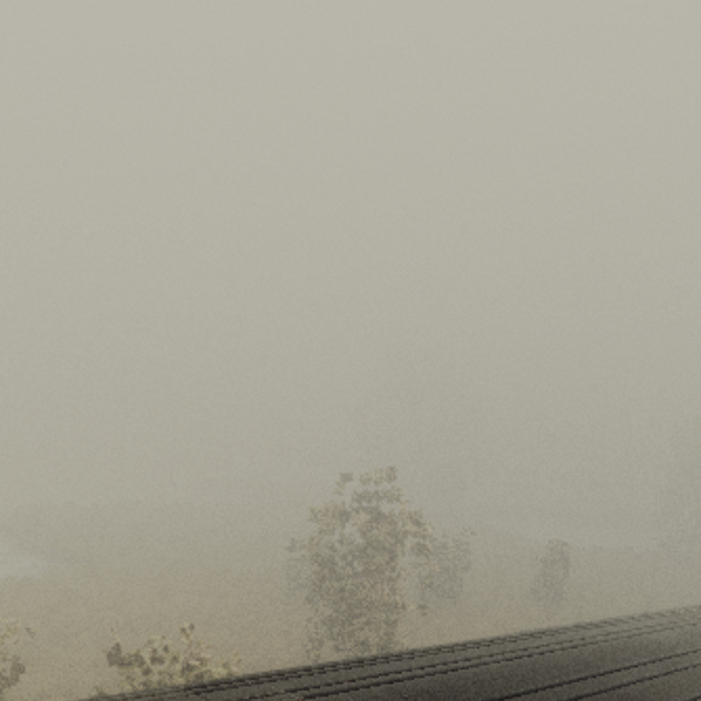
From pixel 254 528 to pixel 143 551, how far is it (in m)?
10.1

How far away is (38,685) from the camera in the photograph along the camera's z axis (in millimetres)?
18532

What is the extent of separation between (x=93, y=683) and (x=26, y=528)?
76.1 ft

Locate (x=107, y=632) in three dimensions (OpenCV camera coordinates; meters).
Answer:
(-7.86, 9.57, 23.31)

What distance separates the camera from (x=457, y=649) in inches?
340

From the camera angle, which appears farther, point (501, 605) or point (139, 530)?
point (139, 530)

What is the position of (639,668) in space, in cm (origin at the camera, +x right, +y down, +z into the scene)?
(385, 425, 812)

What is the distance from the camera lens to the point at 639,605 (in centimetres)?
3435

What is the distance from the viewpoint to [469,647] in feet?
28.8

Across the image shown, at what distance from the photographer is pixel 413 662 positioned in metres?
7.96

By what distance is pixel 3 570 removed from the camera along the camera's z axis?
32.7 m

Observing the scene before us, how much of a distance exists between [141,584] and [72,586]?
2.71m

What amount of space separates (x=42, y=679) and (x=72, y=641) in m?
3.66

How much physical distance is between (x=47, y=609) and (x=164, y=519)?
71.9 feet

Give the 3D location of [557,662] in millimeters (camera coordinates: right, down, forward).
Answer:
(2687, 4038, 8038)

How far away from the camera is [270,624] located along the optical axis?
25602 mm

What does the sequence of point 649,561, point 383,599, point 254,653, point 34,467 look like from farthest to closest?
point 34,467
point 649,561
point 254,653
point 383,599

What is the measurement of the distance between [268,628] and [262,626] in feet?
0.82

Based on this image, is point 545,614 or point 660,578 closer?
point 545,614

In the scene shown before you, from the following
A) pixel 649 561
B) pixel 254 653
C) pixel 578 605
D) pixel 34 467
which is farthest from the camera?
pixel 34 467

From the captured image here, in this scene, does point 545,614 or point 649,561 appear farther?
point 649,561

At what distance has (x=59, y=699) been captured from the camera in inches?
697
